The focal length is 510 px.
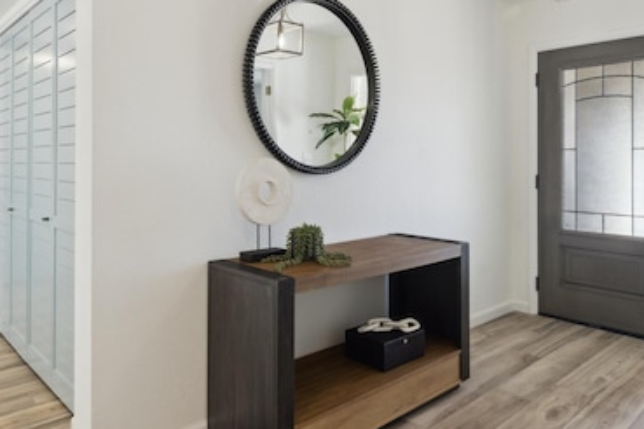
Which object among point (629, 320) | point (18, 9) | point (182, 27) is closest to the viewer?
point (182, 27)

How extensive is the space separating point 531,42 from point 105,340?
3609 mm

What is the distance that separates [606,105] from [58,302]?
3.66 metres

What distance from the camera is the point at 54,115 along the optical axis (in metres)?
2.52

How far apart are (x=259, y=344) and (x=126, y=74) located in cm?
116

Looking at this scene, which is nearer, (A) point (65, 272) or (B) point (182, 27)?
(B) point (182, 27)

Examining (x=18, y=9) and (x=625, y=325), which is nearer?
(x=18, y=9)

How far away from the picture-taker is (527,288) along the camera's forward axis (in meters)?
4.11

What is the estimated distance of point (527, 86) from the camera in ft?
13.0

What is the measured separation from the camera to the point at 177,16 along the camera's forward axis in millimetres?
2050

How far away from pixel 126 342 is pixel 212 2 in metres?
1.46

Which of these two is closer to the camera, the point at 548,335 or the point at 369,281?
the point at 369,281

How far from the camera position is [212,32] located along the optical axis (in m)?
2.17

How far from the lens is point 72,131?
2.33 m

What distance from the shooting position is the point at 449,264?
2846mm

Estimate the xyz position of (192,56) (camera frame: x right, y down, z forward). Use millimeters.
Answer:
(-553, -680, 2118)

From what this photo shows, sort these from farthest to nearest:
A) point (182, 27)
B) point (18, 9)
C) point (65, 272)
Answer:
point (18, 9) → point (65, 272) → point (182, 27)

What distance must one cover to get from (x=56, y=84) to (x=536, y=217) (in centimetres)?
342

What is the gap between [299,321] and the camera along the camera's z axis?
2.66 meters

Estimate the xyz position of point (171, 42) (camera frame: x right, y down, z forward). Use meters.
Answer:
(-0.62, -0.72, 2.05)

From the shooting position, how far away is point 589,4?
3564mm

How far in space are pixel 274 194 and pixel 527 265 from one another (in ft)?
8.55

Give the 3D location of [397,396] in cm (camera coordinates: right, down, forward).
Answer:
(34, 82, 244)
